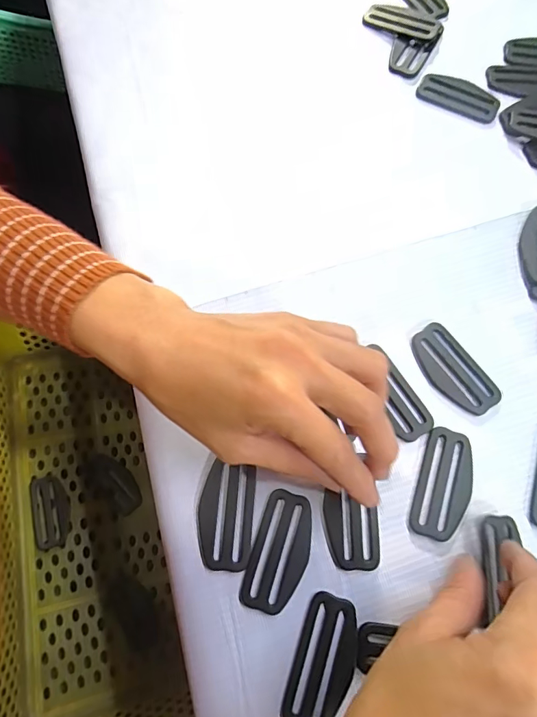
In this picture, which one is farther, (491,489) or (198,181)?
(198,181)

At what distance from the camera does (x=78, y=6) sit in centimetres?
33.7

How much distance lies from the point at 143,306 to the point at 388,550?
0.18 m

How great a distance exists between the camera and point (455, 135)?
0.33 m

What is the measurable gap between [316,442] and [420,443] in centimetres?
9.5

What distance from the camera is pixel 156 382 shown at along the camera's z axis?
0.19 metres

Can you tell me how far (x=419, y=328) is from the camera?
0.27 metres

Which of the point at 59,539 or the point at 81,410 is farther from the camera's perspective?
the point at 81,410

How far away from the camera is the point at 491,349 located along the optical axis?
26.2cm

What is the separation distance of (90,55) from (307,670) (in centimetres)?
42.7

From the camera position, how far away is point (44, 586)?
357 millimetres

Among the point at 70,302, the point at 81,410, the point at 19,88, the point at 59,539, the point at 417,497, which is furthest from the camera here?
the point at 19,88

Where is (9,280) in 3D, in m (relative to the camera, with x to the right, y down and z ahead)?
(-0.129, -0.039, 0.214)

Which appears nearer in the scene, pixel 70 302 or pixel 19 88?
pixel 70 302

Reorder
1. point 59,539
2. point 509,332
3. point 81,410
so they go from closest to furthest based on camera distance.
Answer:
point 509,332, point 59,539, point 81,410

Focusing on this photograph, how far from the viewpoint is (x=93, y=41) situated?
32.6 centimetres

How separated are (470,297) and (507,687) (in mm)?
203

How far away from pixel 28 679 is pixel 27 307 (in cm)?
31.2

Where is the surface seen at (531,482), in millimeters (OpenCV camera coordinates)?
(147, 69, 239)

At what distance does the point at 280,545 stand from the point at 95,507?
229mm

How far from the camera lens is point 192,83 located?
33.8 cm

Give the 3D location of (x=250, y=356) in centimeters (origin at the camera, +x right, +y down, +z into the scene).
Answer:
(-0.8, -0.1, 17.8)

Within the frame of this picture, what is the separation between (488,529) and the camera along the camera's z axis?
0.22 m
